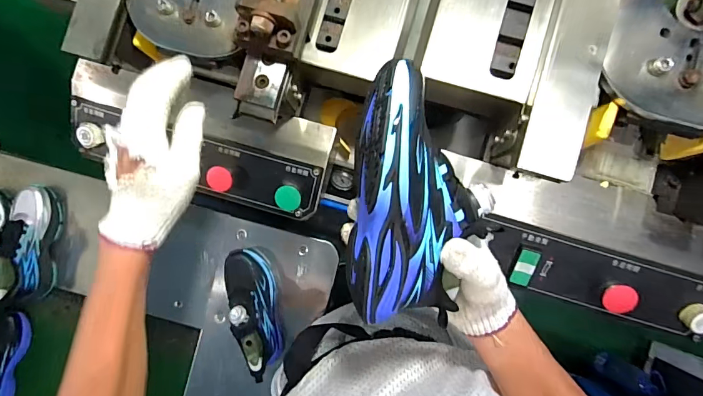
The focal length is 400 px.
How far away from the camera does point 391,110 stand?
0.962 ft

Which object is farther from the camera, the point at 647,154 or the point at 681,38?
the point at 647,154

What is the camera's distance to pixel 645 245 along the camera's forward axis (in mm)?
528

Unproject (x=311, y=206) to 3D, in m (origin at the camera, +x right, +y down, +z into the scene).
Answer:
(-0.064, 0.013, 0.632)

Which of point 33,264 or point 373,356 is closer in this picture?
point 373,356

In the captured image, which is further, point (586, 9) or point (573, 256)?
point (573, 256)

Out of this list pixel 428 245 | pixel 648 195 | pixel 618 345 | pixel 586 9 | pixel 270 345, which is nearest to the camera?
pixel 428 245

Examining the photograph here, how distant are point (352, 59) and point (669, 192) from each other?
446 mm

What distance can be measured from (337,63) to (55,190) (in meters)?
0.679

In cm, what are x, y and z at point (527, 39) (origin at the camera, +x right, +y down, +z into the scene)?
(19.8, -17.9, 45.1)

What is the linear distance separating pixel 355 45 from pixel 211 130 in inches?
9.97

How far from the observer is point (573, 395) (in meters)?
0.405

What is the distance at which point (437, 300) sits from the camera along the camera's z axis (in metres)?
0.366

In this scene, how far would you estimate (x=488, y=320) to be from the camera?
1.306ft

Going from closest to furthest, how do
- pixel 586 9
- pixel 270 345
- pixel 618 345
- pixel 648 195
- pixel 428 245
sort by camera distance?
pixel 428 245 < pixel 586 9 < pixel 648 195 < pixel 270 345 < pixel 618 345

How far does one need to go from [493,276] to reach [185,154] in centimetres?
30.5

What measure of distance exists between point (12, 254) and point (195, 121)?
2.032ft

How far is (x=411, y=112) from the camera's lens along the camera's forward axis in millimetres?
301

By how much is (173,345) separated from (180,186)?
0.574m

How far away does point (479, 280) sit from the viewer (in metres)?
0.349

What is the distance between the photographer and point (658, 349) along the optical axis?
140.7cm

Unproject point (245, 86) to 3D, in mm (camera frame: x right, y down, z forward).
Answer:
(-133, -140, 496)

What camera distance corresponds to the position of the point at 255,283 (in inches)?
29.92
